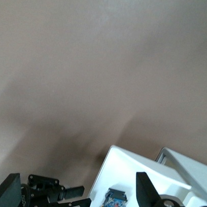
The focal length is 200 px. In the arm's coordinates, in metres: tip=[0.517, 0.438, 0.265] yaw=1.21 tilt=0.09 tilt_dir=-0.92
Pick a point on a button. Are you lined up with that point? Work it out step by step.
Button: at (114, 204)
Going straight down, the gripper lands at: (90, 109)
Offset right in the picture ≈ 0.046 m
Offset up in the picture ≈ -0.147 m
Picture right, in the arm's axes = (cos(yaw), sin(yaw)) = (cos(1.21), sin(1.21)) = (0.353, 0.936)
Picture up, in the arm's axes = (-sin(yaw), cos(yaw)) = (-0.936, 0.353)
Move = offset right × picture right + offset up × picture up = 0.046 × (0.353, 0.936) + (-0.147) × (-0.936, 0.353) = (0.154, -0.009) m
Target = tip + move = (0.517, 0.438) + (0.154, -0.009) = (0.671, 0.429) m
Length of the move = √(0.154² + (-0.009)²) = 0.154 m
Lined up (within 0.02 m)? 0.154 ≥ 0.02, so no
